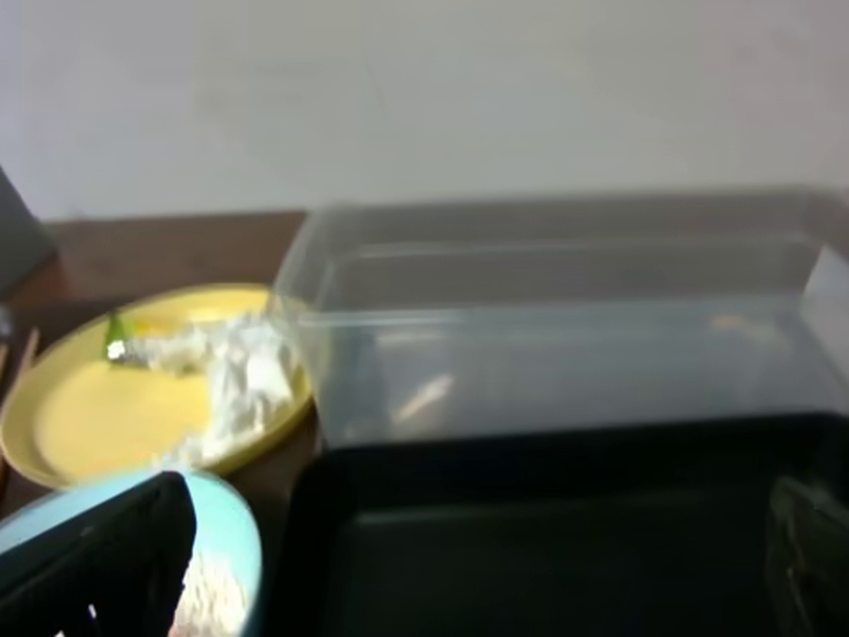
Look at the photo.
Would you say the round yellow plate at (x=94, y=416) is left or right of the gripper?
Left
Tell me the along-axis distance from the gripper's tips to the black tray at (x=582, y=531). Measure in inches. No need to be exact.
5 in
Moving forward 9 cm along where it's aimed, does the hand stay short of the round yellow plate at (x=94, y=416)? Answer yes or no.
Yes
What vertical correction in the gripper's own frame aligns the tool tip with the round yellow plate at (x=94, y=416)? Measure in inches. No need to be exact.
Down by 5 in
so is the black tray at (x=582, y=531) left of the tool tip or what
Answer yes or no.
No
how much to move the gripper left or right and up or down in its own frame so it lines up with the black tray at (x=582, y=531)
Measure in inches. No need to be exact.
Right by 2 in, down by 5 in
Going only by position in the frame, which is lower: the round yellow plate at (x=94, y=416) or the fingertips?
The fingertips
